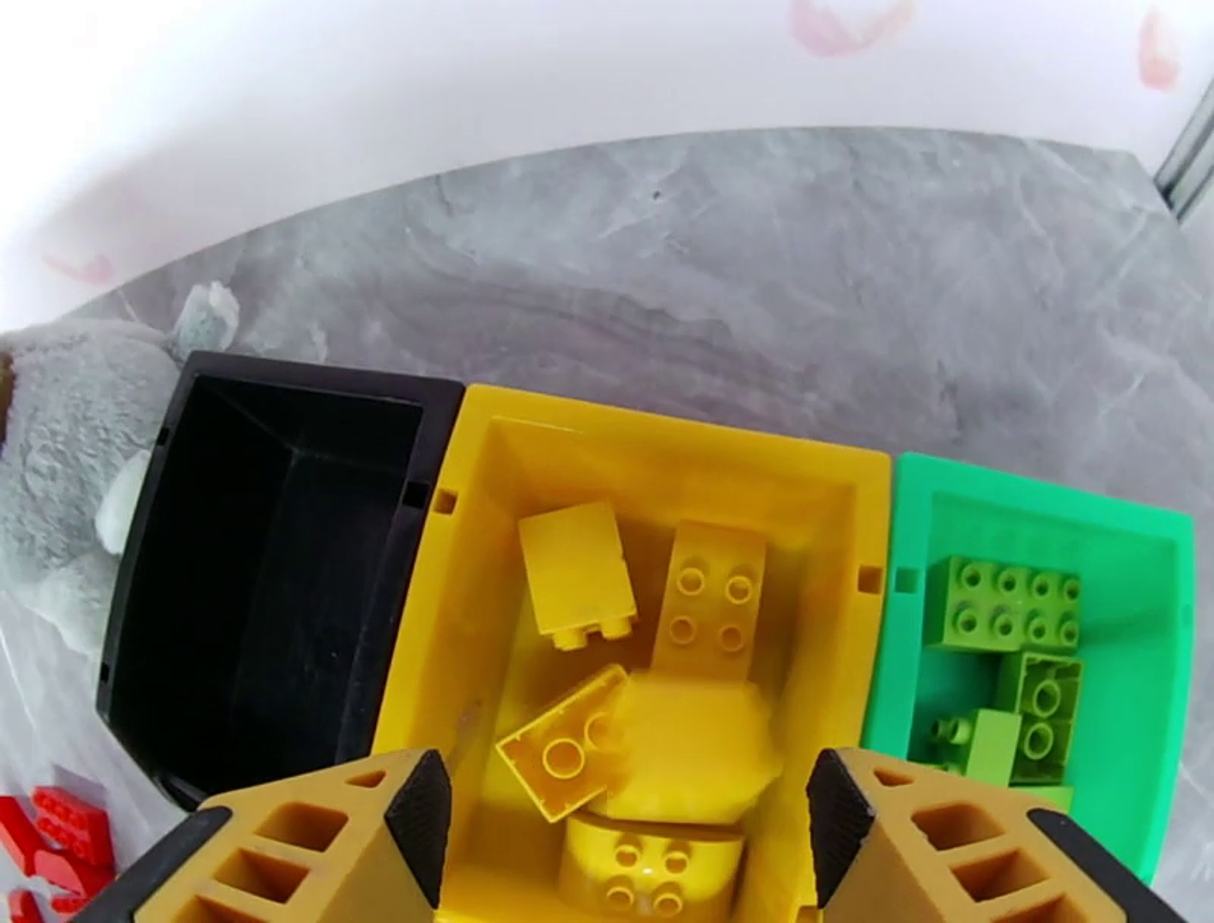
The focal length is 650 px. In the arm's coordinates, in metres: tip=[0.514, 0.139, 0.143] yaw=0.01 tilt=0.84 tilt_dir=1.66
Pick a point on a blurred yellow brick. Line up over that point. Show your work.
Blurred yellow brick: at (689, 744)
Spot straight below the gripper: (657, 743)
Error right in the picture ≈ 0.010 m
Error up in the picture ≈ 0.000 m
Picture right, in the arm's axes = (cos(yaw), sin(yaw)) = (cos(0.01), sin(0.01)) = (1.000, 0.010)
Picture up, in the arm's axes = (-sin(yaw), cos(yaw)) = (-0.010, 1.000)
Move = error right * picture right + error up * picture up = 0.010 * (1.000, 0.010) + 0.000 * (-0.010, 1.000) = (0.010, 0.000) m
New position = tip + move = (0.514, 0.139) + (0.010, 0.000) = (0.524, 0.139) m
Length of the move = sqrt(0.010^2 + 0.000^2) = 0.010 m
Lined up before moving (within 0.02 m)? 0.010 < 0.02, so yes
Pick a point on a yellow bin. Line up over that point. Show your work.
Yellow bin: at (668, 433)
Spot straight below the gripper: (657, 743)
Error right in the picture ≈ 0.006 m
Error up in the picture ≈ 0.082 m
Picture right, in the arm's axes = (cos(yaw), sin(yaw)) = (cos(0.01), sin(0.01)) = (1.000, 0.010)
Picture up, in the arm's axes = (-sin(yaw), cos(yaw)) = (-0.010, 1.000)
Move = error right * picture right + error up * picture up = 0.006 * (1.000, 0.010) + 0.082 * (-0.010, 1.000) = (0.005, 0.082) m
New position = tip + move = (0.514, 0.139) + (0.005, 0.082) = (0.519, 0.221) m
Length of the move = sqrt(0.005^2 + 0.082^2) = 0.082 m
Lined up before moving (within 0.02 m)? 0.082 >= 0.02, so no
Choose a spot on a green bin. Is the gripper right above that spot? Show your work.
Green bin: at (1047, 488)
Spot straight below the gripper: (657, 743)
Error right in the picture ≈ 0.116 m
Error up in the picture ≈ 0.062 m
Picture right, in the arm's axes = (cos(yaw), sin(yaw)) = (cos(0.01), sin(0.01)) = (1.000, 0.010)
Picture up, in the arm's axes = (-sin(yaw), cos(yaw)) = (-0.010, 1.000)
Move = error right * picture right + error up * picture up = 0.116 * (1.000, 0.010) + 0.062 * (-0.010, 1.000) = (0.115, 0.063) m
New position = tip + move = (0.514, 0.139) + (0.115, 0.063) = (0.629, 0.202) m
Length of the move = sqrt(0.115^2 + 0.063^2) = 0.131 m
Lined up (within 0.02 m)? 0.131 >= 0.02, so no
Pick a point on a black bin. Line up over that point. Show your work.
Black bin: at (304, 392)
Spot straight below the gripper: (657, 743)
Error right in the picture ≈ -0.108 m
Error up in the picture ≈ 0.102 m
Picture right, in the arm's axes = (cos(yaw), sin(yaw)) = (cos(0.01), sin(0.01)) = (1.000, 0.010)
Picture up, in the arm's axes = (-sin(yaw), cos(yaw)) = (-0.010, 1.000)
Move = error right * picture right + error up * picture up = -0.108 * (1.000, 0.010) + 0.102 * (-0.010, 1.000) = (-0.109, 0.101) m
New position = tip + move = (0.514, 0.139) + (-0.109, 0.101) = (0.405, 0.240) m
Length of the move = sqrt((-0.109)^2 + 0.101^2) = 0.149 m
Lined up before moving (within 0.02 m)? 0.149 >= 0.02, so no
